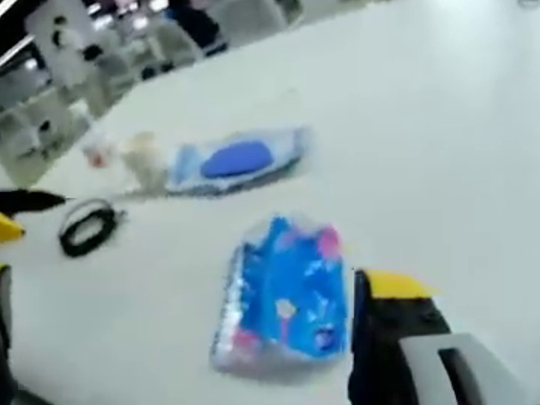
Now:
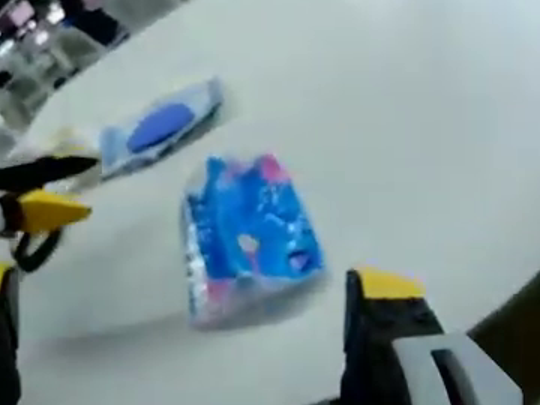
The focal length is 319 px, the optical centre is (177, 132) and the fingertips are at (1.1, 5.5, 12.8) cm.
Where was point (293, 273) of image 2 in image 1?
[314, 350]
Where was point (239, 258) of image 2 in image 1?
[271, 321]
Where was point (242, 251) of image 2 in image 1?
[276, 314]
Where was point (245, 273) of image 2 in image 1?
[271, 340]
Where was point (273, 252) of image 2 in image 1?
[304, 324]
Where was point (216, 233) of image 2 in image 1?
[259, 289]
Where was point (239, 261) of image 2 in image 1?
[270, 324]
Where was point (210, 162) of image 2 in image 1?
[275, 221]
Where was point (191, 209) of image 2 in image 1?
[244, 257]
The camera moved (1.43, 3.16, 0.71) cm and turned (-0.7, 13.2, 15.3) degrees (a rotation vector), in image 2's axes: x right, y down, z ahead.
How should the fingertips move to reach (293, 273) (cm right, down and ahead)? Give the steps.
Same point in image 1: (314, 350)
Lens distortion: too large to triangulate
Estimated depth: about 18.9 cm
Right of the camera: about 7.7 cm
Down from the camera: about 9.5 cm
Offset = (right, down, depth) - fingertips = (7.7, 9.5, 18.9) - (1.1, 5.5, 12.8) = (6.6, 4.0, 6.1) cm
Would closing now pinch that exact spot? no
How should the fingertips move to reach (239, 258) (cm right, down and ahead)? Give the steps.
Same point in image 1: (271, 321)
Lens distortion: too large to triangulate
Estimated depth: about 20.0 cm
Right of the camera: about 4.1 cm
Down from the camera: about 8.5 cm
Offset = (right, down, depth) - fingertips = (4.1, 8.5, 20.0) - (1.1, 5.5, 12.8) = (3.0, 3.0, 7.2) cm
Would closing now pinch that exact spot? no
